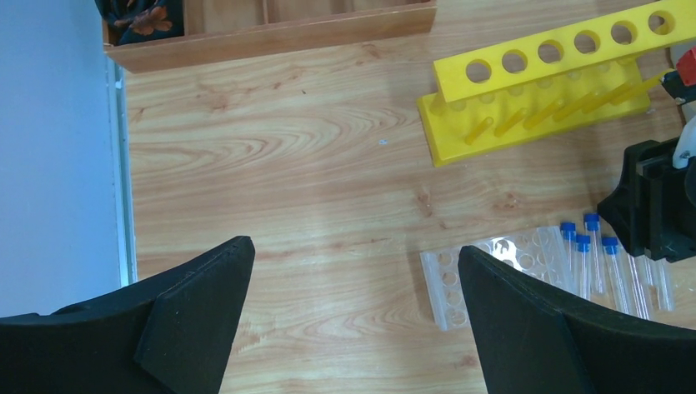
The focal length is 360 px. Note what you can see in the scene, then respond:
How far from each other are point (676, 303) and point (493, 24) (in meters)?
0.35

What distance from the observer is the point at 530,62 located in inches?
11.86

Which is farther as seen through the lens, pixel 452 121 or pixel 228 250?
pixel 452 121

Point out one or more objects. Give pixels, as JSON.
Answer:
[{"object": "clear plastic tube rack", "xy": [533, 250]}, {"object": "yellow six-hole rack", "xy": [546, 77]}]

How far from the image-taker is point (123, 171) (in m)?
0.42

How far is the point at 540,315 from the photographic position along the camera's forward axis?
80 millimetres

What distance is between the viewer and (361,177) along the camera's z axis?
0.39m

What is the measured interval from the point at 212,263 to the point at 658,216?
0.32 meters

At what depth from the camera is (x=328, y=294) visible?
380 mm

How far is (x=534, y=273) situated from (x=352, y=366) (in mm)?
213

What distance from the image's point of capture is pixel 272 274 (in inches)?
15.22

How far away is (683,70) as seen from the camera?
0.776ft

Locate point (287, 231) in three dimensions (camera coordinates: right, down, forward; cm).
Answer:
(-6.6, 3.8, 39.0)

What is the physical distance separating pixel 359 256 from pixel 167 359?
304mm

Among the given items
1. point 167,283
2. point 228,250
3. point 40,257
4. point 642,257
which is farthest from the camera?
point 642,257

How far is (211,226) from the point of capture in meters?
0.40

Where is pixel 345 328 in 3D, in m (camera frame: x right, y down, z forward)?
(-0.003, 0.138, 0.375)

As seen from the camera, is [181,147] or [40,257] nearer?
[40,257]
